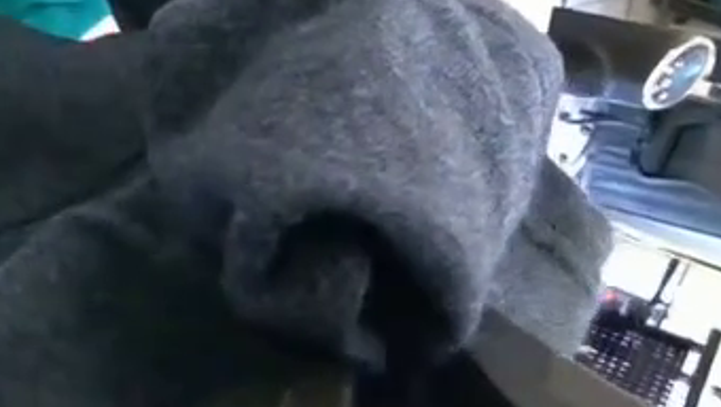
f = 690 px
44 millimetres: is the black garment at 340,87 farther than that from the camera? Yes
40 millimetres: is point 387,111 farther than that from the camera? Yes
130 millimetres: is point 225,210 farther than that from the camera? No
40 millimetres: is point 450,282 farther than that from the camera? Yes
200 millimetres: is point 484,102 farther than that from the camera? No
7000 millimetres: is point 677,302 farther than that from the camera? No
